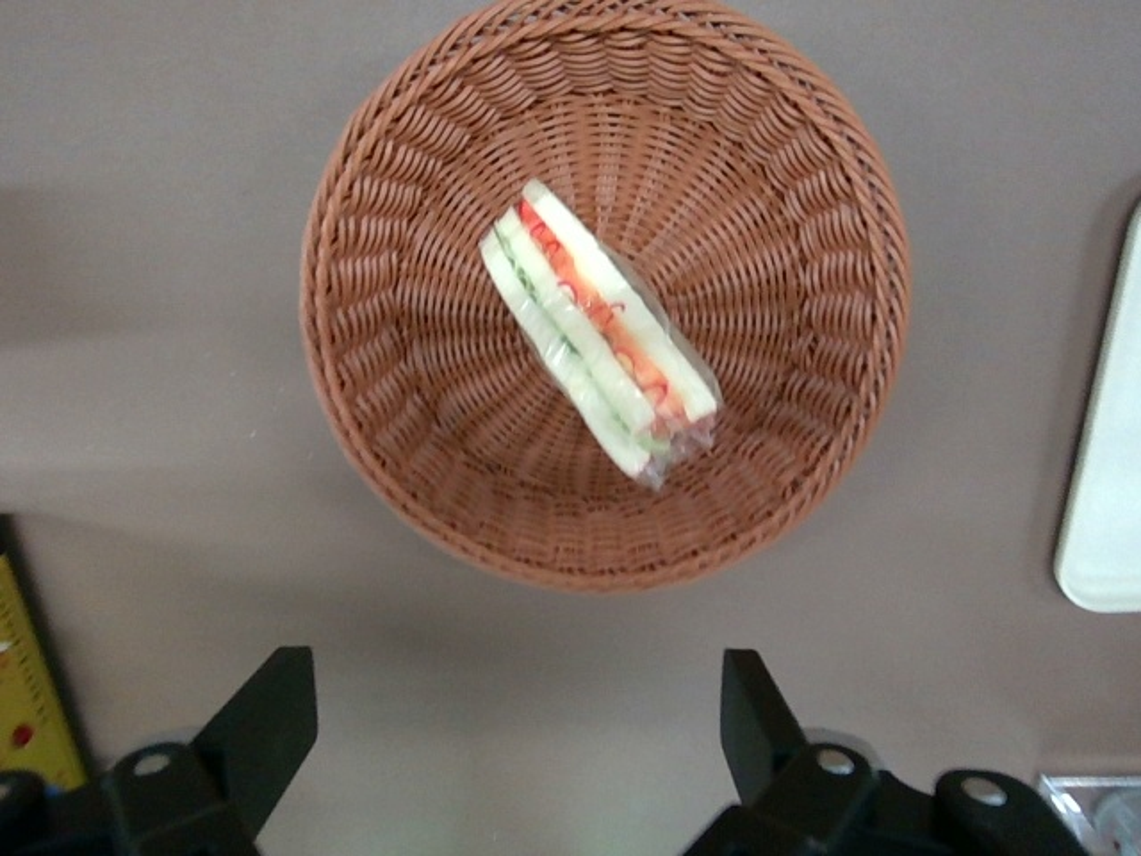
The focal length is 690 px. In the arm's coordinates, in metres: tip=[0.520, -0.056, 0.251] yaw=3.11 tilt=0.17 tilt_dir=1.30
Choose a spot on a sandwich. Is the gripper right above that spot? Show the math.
Sandwich: pixel (596, 336)
Where the gripper would land: (567, 393)
Offset right in the picture ~ 0.016 m
Offset up in the picture ~ 0.049 m
Picture right, in the arm's axes = (cos(yaw), sin(yaw)) = (cos(3.11), sin(3.11)) = (-1.000, 0.032)
Picture up, in the arm's axes = (-sin(yaw), cos(yaw)) = (-0.032, -1.000)
Move = offset right * picture right + offset up * picture up = 0.016 * (-1.000, 0.032) + 0.049 * (-0.032, -1.000) = (-0.018, -0.048) m
Target = tip + move = (0.520, -0.056) + (-0.018, -0.048) = (0.502, -0.104) m
Distance to move = sqrt((-0.018)**2 + (-0.048)**2) = 0.051 m
Lined up (within 0.02 m)? 0.051 >= 0.02, so no
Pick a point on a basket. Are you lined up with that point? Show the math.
Basket: pixel (384, 234)
Where the gripper would land: (567, 393)
Offset right in the picture ~ -0.092 m
Offset up in the picture ~ 0.087 m
Picture right, in the arm's axes = (cos(yaw), sin(yaw)) = (cos(3.11), sin(3.11)) = (-1.000, 0.032)
Picture up, in the arm's axes = (-sin(yaw), cos(yaw)) = (-0.032, -1.000)
Move = offset right * picture right + offset up * picture up = -0.092 * (-1.000, 0.032) + 0.087 * (-0.032, -1.000) = (0.089, -0.090) m
Target = tip + move = (0.520, -0.056) + (0.089, -0.090) = (0.609, -0.146) m
Distance to move = sqrt(0.089**2 + (-0.090)**2) = 0.127 m
Lined up (within 0.02 m)? 0.127 >= 0.02, so no
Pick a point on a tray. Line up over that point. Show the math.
Tray: pixel (1104, 502)
Where the gripper would land: (567, 393)
Offset right in the picture ~ 0.324 m
Offset up in the picture ~ -0.072 m
Picture right, in the arm's axes = (cos(yaw), sin(yaw)) = (cos(3.11), sin(3.11)) = (-1.000, 0.032)
Picture up, in the arm's axes = (-sin(yaw), cos(yaw)) = (-0.032, -1.000)
Move = offset right * picture right + offset up * picture up = 0.324 * (-1.000, 0.032) + (-0.072) * (-0.032, -1.000) = (-0.322, 0.082) m
Target = tip + move = (0.520, -0.056) + (-0.322, 0.082) = (0.198, 0.026) m
Distance to move = sqrt((-0.322)**2 + 0.082**2) = 0.332 m
Lined up before the move (within 0.02 m)? 0.332 >= 0.02, so no
